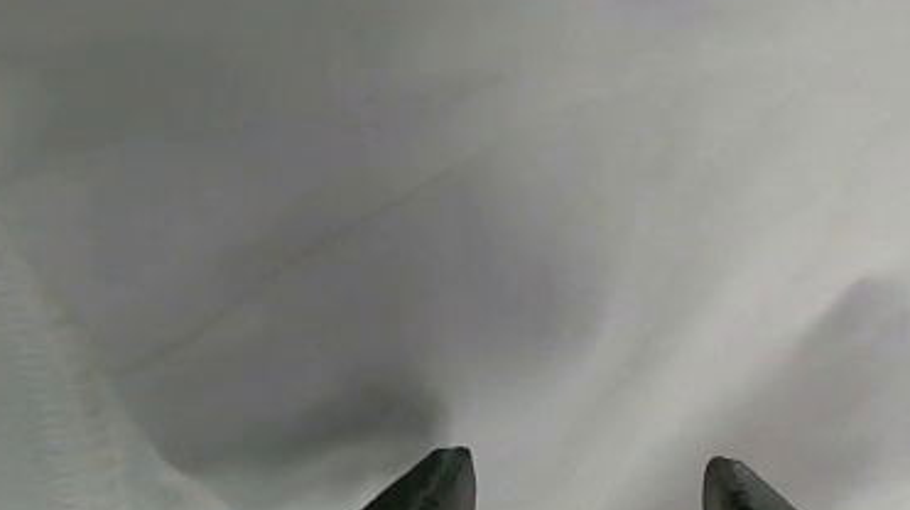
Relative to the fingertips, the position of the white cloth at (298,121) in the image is higher.
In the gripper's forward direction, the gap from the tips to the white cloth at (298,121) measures 1.5 centimeters.
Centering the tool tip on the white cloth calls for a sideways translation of 3.5 centimeters to the left.
